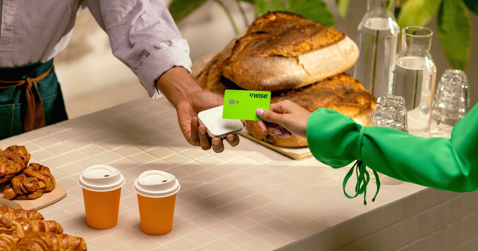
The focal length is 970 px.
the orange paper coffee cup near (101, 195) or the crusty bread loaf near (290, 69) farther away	The crusty bread loaf
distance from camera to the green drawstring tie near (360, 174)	1.58 meters
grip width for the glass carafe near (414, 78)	0.09 meters
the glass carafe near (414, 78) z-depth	1.88 meters
